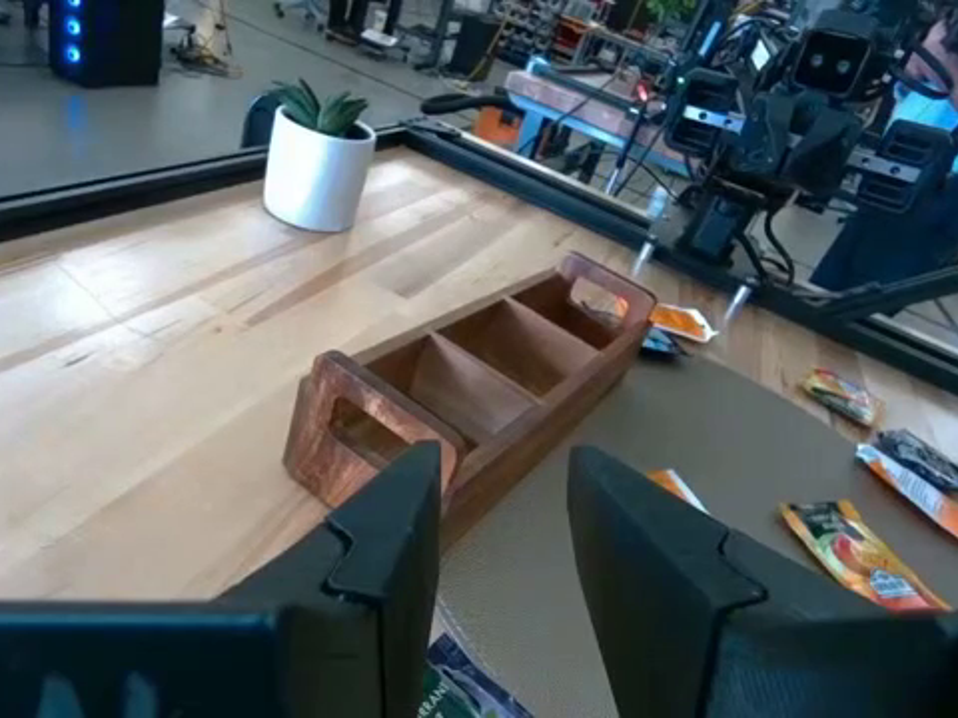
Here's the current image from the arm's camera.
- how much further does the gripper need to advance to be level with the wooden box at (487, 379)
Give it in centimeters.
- about 18.4 centimeters
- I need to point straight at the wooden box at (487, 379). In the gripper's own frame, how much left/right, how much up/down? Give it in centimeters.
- 0.2 centimeters right and 5.4 centimeters down
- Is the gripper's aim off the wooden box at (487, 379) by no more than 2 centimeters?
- no
